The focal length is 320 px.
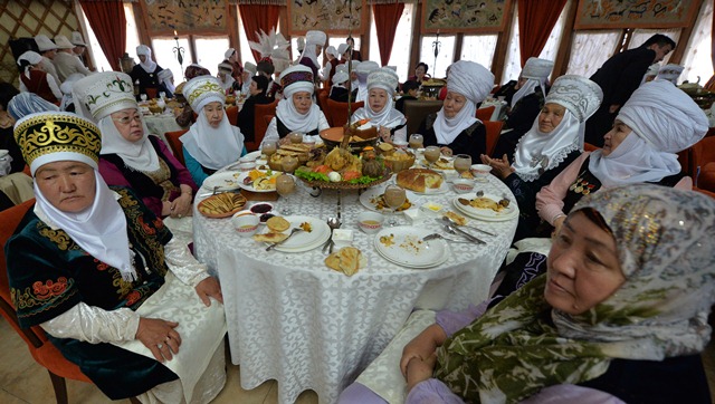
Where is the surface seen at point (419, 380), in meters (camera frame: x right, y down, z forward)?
(0.25, 0.73, 1.28)

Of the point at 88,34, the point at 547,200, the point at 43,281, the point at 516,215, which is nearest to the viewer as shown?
the point at 43,281

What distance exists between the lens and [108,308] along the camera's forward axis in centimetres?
159

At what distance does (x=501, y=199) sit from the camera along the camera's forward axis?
82.1 inches

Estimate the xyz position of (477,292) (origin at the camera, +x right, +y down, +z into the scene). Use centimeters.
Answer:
(63, 48, 166)

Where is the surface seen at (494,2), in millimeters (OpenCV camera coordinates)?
(4473, -6517, 10297)

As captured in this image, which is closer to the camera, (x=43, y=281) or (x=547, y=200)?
(x=43, y=281)

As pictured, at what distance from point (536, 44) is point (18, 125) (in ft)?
41.8

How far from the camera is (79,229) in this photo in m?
1.47

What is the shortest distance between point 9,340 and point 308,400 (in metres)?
2.50

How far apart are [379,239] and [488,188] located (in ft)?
3.77

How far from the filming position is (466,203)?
77.5 inches

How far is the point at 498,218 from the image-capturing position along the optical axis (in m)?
1.83

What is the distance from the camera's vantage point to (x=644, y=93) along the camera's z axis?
205 cm

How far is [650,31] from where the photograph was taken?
9.13 meters

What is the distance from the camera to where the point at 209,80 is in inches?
130

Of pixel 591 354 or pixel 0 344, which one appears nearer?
pixel 591 354

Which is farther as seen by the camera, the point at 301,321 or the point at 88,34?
the point at 88,34

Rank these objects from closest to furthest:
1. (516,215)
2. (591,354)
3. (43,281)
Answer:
(591,354) < (43,281) < (516,215)

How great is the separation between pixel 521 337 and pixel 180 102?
733 centimetres

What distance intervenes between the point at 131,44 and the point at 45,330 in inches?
515

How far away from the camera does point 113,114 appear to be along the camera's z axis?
239cm

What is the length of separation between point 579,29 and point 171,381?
42.8ft
